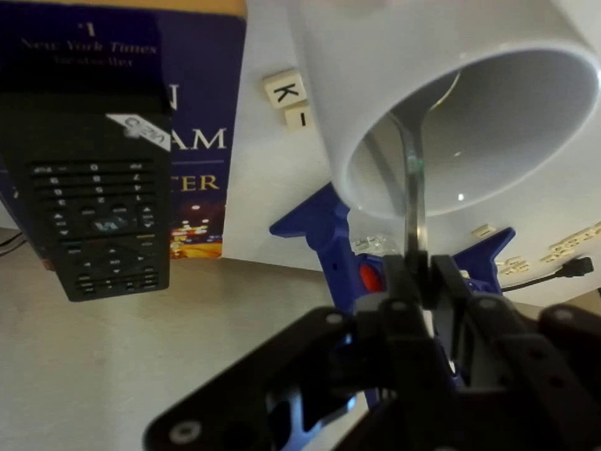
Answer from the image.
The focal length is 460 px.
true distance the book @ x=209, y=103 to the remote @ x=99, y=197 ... 2.3 inches
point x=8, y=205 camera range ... 9.0 inches
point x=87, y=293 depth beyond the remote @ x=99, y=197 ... 2.9 inches
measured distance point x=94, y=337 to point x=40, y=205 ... 7.2 inches
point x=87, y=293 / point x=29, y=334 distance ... 3.3 inches
